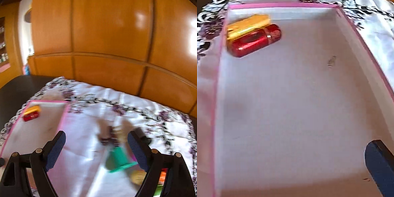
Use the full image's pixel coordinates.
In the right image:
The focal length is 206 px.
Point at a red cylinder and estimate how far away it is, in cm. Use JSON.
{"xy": [256, 44], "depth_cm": 25.7}
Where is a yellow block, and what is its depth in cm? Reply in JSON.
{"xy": [247, 23], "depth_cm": 27.2}
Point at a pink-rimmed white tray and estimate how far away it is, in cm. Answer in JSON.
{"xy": [308, 108], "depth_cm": 21.5}
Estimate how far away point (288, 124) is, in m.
0.203
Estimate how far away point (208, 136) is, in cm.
18.8
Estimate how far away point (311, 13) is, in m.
0.323
